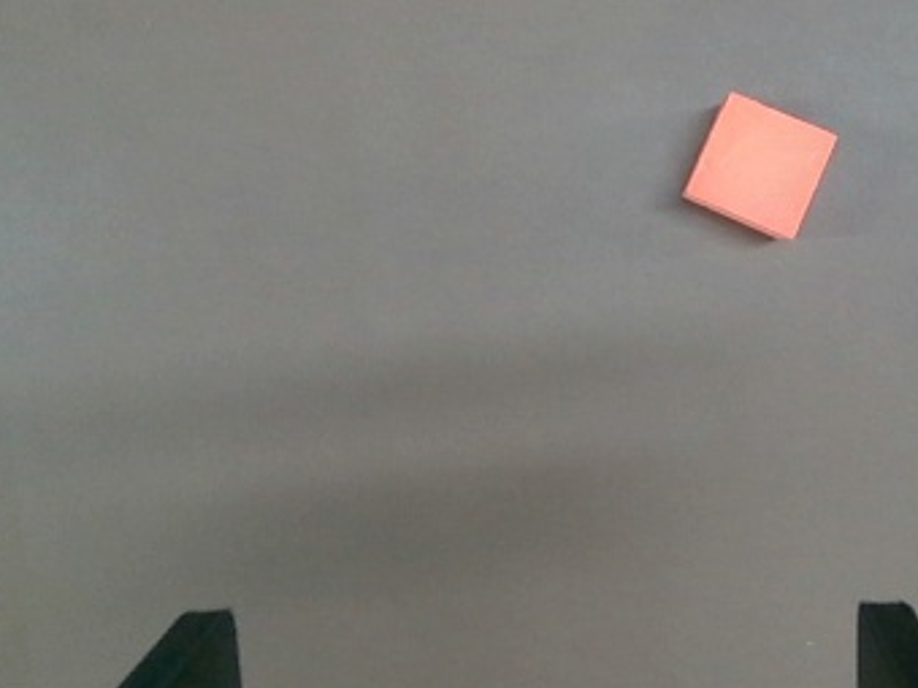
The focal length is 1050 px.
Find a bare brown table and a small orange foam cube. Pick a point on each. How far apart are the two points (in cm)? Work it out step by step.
Bare brown table: pixel (288, 131), depth ≈ 61.9 cm
Small orange foam cube: pixel (762, 166), depth ≈ 55.4 cm
Difference in the image plane ≈ 27.2 cm
Depth difference = 61.9 - 55.4 = 6.5 cm
Total distance = sqrt(difference in the image plane^2 + depth difference^2) = sqrt(27.2^2 + 6.5^2) = 28.0 cm
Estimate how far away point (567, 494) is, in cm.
61.8
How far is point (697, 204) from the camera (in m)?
0.612
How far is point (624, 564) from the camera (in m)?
0.618
